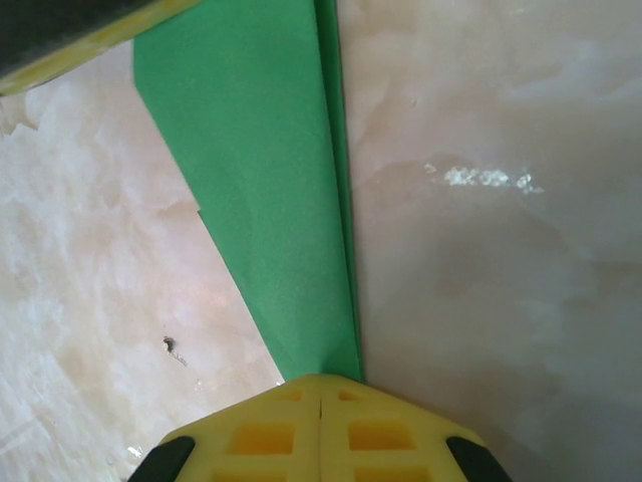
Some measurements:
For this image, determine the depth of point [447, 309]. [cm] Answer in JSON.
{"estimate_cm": 7.4}
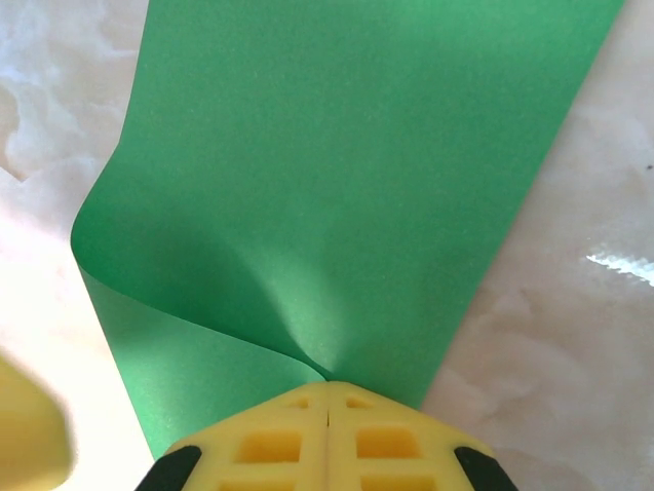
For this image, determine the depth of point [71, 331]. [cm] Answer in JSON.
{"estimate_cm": 12.5}
